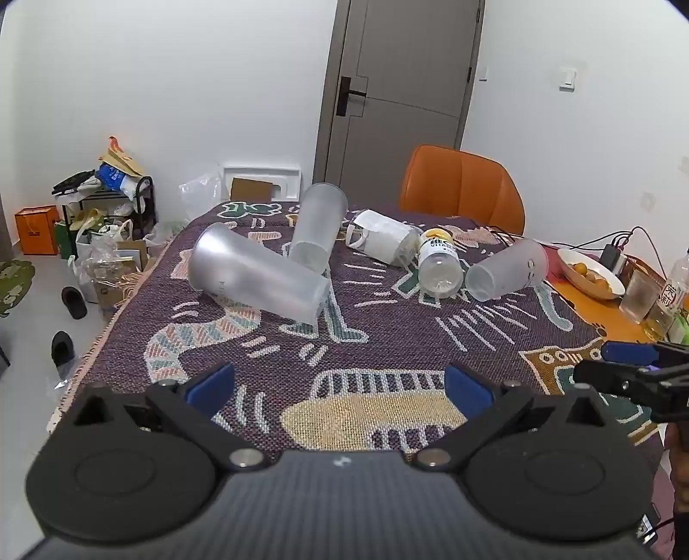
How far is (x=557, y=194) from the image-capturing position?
41.47 inches

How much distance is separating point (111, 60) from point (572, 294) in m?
2.37

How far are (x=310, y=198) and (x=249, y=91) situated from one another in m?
1.42

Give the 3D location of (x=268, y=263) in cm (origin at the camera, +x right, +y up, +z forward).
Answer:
(-7.9, 2.6, 34.3)

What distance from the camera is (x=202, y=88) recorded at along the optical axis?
4.638ft

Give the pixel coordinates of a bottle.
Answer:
[674, 293]

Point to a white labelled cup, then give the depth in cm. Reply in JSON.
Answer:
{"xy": [383, 237], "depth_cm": 47.0}

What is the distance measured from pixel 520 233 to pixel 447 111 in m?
1.12

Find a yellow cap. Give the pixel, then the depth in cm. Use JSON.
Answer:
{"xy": [439, 234], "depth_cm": 47.6}

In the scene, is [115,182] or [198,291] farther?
[115,182]

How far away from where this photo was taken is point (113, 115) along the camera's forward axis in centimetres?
135.0

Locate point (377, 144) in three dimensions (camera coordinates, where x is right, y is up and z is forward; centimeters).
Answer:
(20.9, 83.2, 173.1)

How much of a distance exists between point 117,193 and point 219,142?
0.66m

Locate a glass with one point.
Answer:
(642,297)

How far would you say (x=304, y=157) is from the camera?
1.74 meters

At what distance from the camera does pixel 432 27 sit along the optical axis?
53.07 inches

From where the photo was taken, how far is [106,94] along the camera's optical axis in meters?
1.26

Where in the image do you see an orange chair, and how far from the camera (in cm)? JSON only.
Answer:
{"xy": [463, 185], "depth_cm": 97.9}

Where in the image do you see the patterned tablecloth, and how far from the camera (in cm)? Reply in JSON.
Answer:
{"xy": [388, 328], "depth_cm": 36.8}

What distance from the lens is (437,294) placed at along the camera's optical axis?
42.1cm

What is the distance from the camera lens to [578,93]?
0.81 meters

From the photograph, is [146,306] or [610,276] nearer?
[146,306]
